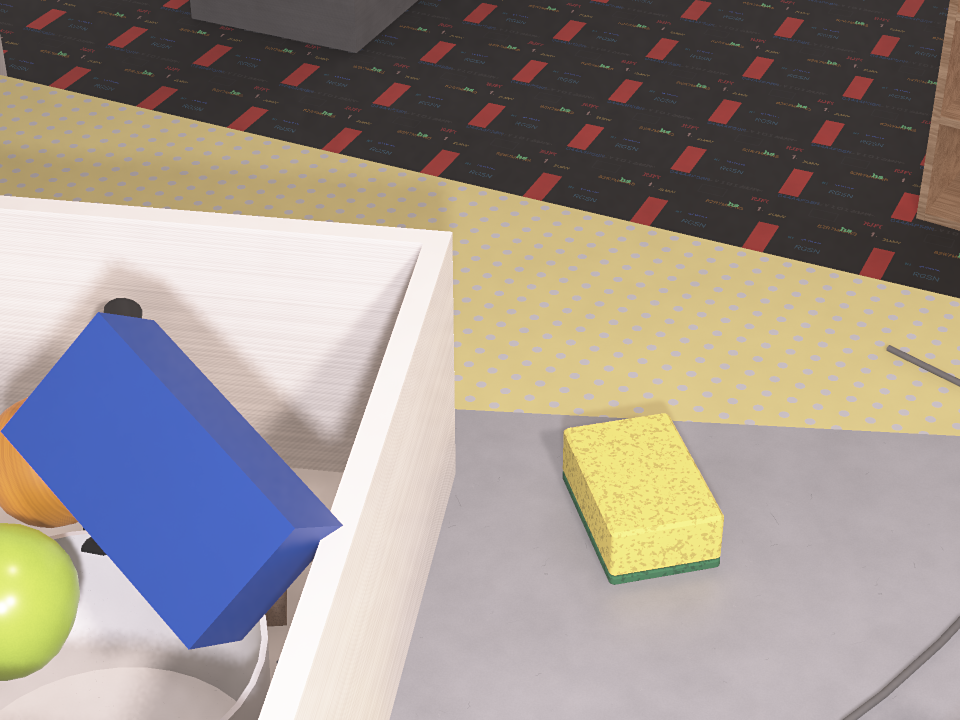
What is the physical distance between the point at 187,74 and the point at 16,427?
2156 millimetres

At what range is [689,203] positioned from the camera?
2.590 meters

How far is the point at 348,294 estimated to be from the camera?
3.412 feet

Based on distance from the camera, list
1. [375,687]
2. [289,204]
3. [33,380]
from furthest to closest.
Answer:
[289,204]
[33,380]
[375,687]

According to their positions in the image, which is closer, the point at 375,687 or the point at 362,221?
the point at 375,687

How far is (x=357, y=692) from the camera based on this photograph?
0.858m

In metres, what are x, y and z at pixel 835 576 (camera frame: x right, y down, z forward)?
(0.200, 0.122, 1.044)

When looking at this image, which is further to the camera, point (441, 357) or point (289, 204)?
point (289, 204)

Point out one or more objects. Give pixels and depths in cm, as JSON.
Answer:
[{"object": "block", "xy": [169, 480], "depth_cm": 80.0}]

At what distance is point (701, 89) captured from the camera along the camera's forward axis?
2870mm

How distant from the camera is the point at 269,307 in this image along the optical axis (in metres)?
1.054

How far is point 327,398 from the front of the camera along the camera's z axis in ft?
3.560

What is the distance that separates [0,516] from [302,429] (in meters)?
0.182

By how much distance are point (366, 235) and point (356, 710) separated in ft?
0.918

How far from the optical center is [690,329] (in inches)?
48.98

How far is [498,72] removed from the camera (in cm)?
291.9

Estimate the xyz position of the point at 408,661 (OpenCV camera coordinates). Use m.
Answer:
(-0.038, 0.161, 0.990)

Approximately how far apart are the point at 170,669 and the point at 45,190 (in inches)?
21.15
